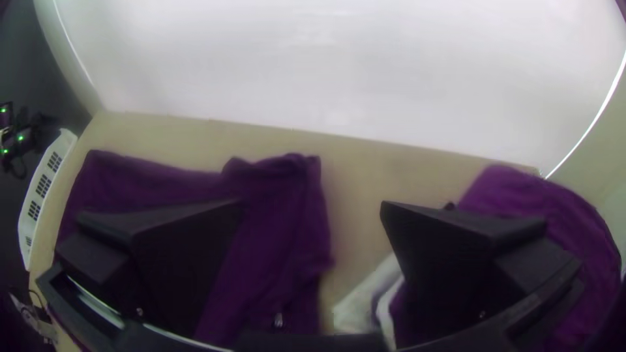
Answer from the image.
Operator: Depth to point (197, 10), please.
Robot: 33 cm.
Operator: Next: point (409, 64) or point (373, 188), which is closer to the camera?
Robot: Point (373, 188).
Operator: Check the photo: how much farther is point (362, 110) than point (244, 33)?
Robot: 7 cm.
